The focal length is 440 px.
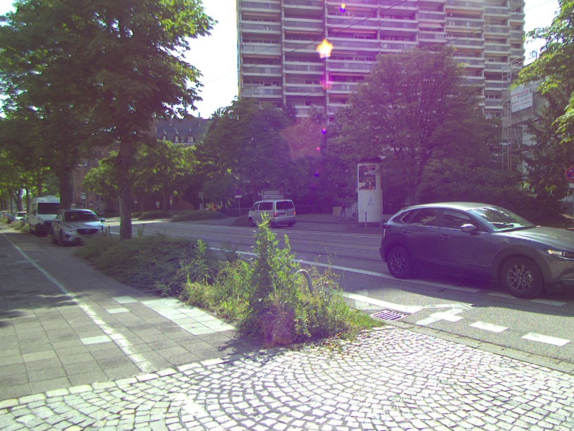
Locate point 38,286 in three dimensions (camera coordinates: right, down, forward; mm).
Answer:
(-4684, 1286, 8544)

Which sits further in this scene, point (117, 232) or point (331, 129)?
point (331, 129)

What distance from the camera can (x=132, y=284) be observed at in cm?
858

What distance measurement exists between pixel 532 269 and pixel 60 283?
8.76m

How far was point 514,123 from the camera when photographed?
35328mm

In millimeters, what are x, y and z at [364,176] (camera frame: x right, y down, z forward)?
(4825, -2343, 27133)

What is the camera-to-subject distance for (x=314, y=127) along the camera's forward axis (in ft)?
168

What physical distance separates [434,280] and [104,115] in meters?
11.4

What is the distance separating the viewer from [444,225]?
8.55m

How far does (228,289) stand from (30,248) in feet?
42.1

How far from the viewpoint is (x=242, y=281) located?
5.65 m

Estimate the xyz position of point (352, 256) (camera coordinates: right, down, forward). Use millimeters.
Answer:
(1834, 1094, 12235)

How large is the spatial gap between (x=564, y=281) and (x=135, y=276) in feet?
26.7

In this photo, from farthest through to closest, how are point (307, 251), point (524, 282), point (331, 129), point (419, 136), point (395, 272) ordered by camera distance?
1. point (331, 129)
2. point (419, 136)
3. point (307, 251)
4. point (395, 272)
5. point (524, 282)

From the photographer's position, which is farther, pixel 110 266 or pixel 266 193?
pixel 266 193

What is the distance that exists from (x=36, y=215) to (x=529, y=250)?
27844 millimetres

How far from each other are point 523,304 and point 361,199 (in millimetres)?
20826

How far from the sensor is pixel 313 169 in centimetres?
4891

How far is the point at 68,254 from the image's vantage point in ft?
47.3

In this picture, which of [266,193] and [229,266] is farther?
[266,193]

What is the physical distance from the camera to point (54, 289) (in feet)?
26.8

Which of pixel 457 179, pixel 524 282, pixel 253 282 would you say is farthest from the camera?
pixel 457 179

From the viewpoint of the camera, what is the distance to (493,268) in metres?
7.43
